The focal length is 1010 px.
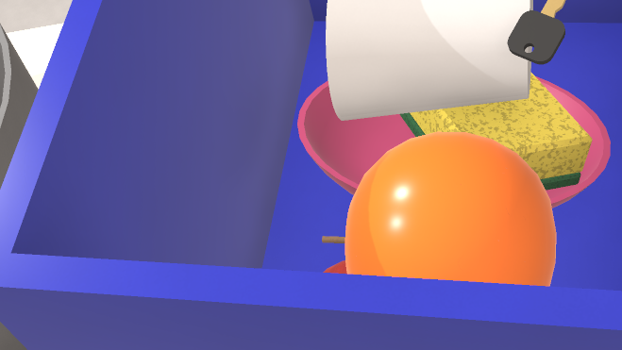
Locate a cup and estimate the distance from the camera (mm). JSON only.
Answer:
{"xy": [425, 39], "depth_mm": 396}

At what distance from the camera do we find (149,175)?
363 millimetres

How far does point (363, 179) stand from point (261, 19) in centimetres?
16.2

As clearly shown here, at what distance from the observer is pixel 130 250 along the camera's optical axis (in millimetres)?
349

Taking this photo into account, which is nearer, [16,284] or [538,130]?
[16,284]

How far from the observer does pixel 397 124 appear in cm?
50.4

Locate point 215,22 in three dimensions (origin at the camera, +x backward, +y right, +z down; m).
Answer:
(-0.426, -0.040, -0.064)

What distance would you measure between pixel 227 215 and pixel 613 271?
0.183 meters

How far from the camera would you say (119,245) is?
0.340m

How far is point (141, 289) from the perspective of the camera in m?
0.258

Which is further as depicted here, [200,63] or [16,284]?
[200,63]

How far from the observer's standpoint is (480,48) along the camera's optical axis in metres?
0.394

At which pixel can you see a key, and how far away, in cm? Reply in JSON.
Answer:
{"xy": [544, 23], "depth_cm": 38.5}

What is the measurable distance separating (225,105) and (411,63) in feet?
0.293

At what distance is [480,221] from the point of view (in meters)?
0.324

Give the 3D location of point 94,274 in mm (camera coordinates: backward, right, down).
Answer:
(-263, -56, 26)

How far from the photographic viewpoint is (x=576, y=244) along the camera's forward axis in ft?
1.595

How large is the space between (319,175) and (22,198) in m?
0.267
